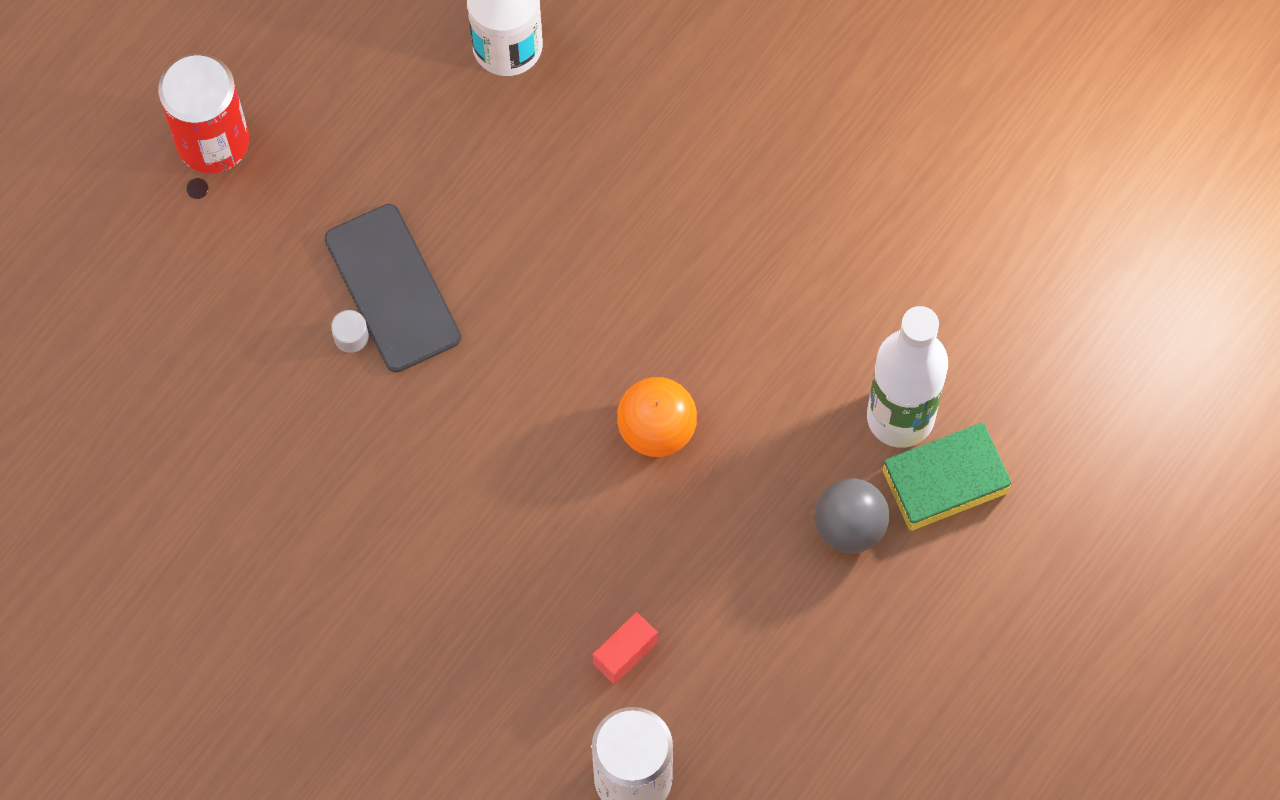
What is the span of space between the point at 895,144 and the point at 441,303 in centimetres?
43.5

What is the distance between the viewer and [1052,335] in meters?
2.967

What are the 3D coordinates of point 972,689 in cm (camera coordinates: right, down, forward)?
(28.4, 24.7, 286.2)

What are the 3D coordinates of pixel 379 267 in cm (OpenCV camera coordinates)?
(-23.2, -11.8, 298.3)

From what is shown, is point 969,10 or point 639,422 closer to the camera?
point 639,422

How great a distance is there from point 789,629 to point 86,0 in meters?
0.873

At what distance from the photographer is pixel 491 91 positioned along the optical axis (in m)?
3.047

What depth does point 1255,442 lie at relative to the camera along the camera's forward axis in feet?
9.624

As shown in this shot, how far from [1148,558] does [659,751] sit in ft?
1.585

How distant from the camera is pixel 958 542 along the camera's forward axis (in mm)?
2905

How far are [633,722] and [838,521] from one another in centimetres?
26.5

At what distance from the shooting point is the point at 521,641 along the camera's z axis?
2.878 meters

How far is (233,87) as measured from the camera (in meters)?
2.920

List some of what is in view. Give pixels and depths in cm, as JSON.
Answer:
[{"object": "block", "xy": [625, 648], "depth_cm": 283.9}, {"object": "cylinder", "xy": [349, 331], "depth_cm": 294.2}]

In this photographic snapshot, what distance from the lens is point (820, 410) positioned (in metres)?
2.945

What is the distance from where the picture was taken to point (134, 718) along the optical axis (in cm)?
285.8

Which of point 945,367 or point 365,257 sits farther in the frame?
point 365,257
